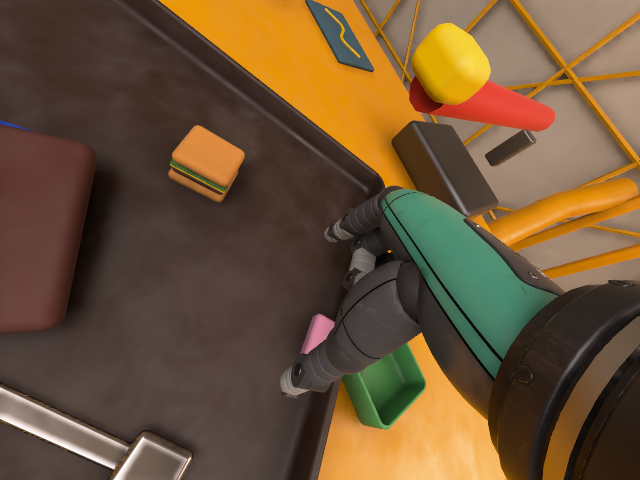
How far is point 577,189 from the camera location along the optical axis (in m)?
0.623

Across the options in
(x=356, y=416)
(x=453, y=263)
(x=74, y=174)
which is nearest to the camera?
(x=453, y=263)

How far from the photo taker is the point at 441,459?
10.38 inches

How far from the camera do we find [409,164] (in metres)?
0.444

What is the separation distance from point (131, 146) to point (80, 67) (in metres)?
0.083

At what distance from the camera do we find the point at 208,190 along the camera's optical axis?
0.761 ft

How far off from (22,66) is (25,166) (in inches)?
4.59

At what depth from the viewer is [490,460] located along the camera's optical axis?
11.63 inches

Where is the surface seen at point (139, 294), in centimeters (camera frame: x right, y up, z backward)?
(-12.4, -3.7, -18.4)

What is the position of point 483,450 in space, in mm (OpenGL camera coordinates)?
(180, -232, -296)

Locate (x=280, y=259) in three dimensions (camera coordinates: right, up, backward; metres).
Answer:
(-0.037, -0.018, -0.252)

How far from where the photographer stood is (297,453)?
0.190 metres

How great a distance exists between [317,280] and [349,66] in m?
0.444

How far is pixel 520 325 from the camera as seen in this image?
0.214 ft

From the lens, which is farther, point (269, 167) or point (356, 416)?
point (269, 167)

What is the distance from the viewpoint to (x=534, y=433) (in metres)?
0.051

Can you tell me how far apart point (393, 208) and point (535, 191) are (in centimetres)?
132.2

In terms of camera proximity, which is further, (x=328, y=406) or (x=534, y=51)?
(x=534, y=51)

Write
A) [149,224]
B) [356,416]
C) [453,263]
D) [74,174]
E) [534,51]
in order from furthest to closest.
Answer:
[534,51], [356,416], [149,224], [74,174], [453,263]

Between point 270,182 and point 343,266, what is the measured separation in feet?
0.388

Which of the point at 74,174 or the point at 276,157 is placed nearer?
the point at 74,174

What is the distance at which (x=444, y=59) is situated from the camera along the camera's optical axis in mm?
171

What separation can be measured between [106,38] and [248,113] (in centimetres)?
13.8
